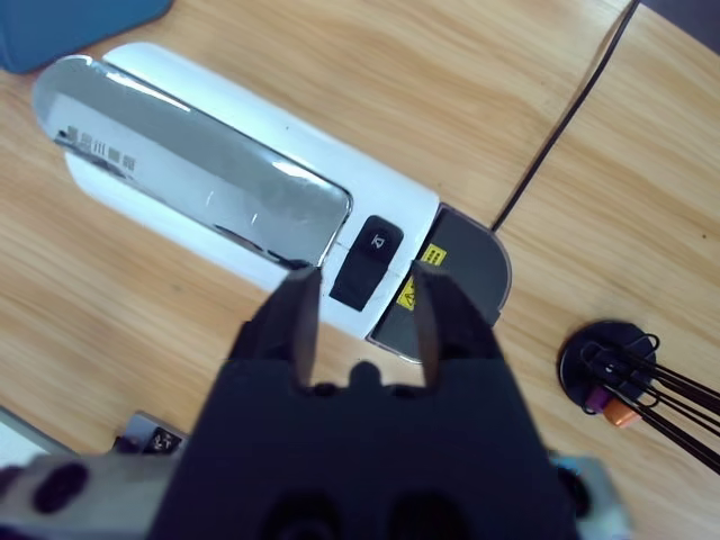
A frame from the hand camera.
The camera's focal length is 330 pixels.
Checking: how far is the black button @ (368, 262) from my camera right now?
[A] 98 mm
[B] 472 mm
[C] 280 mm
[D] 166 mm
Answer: [D] 166 mm
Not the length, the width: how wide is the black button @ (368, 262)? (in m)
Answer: 0.021 m
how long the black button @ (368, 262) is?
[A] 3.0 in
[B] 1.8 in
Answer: [B] 1.8 in
